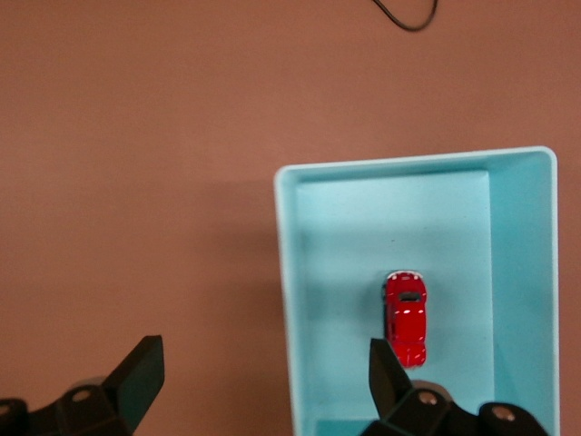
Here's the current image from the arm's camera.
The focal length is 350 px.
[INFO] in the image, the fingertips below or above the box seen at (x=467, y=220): below
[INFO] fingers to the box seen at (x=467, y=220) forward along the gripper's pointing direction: 0.24 meters
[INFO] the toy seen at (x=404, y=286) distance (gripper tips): 0.25 meters
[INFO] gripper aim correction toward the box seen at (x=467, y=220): 0.21 meters right; 0.03 meters up
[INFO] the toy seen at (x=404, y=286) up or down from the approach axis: down
